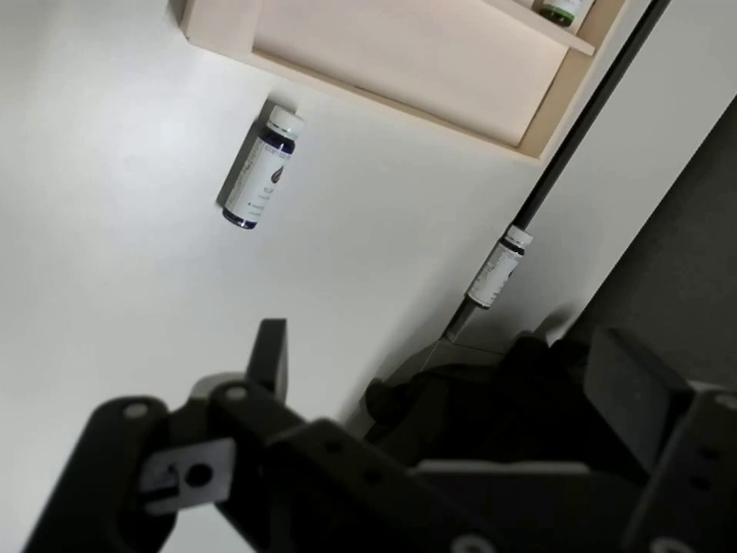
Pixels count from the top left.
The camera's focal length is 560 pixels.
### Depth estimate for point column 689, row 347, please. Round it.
about 56cm

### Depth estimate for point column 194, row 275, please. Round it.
about 38cm

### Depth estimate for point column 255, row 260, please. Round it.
about 40cm

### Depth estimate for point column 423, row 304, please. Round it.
about 50cm

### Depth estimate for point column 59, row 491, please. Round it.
about 8cm

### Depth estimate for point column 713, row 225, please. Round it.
about 57cm

